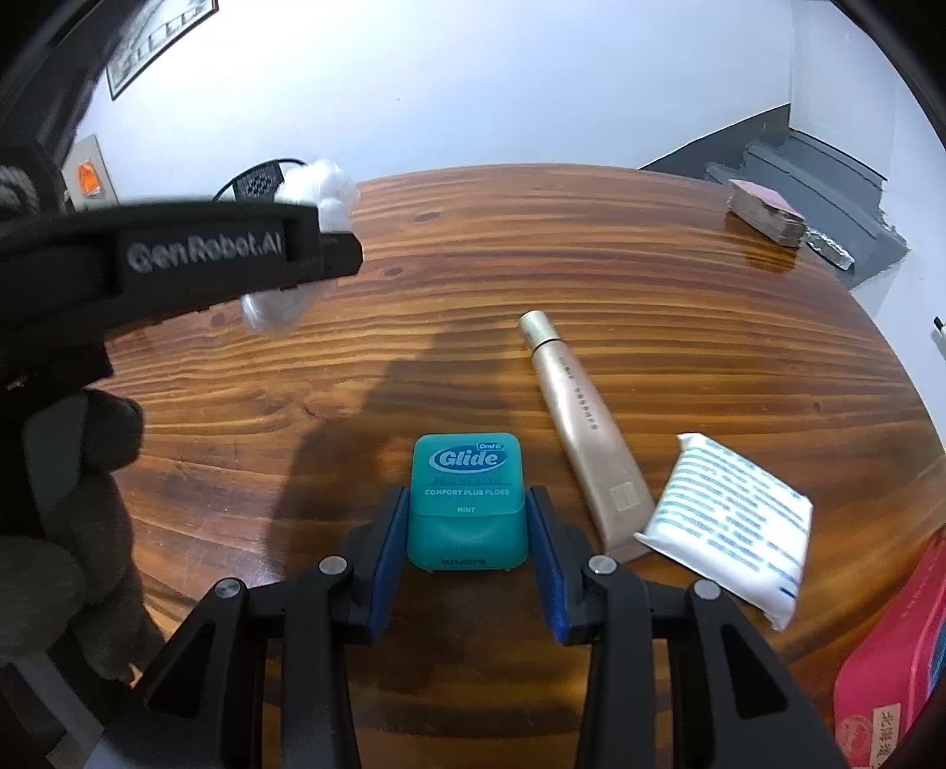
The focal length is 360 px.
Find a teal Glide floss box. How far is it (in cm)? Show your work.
Location: (466, 496)
Endpoints: (466, 433), (467, 571)
Size in pixels = √((467 - 466)² + (571 - 433)²) = 138 px
True size ≈ 4.5 cm
Distance = focal length · true size / size in pixels = 360 · 4.5 / 138 = 11.7 cm
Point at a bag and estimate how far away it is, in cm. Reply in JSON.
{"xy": [323, 184], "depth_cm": 12.0}
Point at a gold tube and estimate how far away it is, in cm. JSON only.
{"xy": [583, 432], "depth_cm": 14.3}
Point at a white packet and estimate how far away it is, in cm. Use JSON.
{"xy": [732, 526], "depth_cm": 9.8}
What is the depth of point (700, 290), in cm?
21.6
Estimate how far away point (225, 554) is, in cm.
13.3
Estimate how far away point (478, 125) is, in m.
1.22
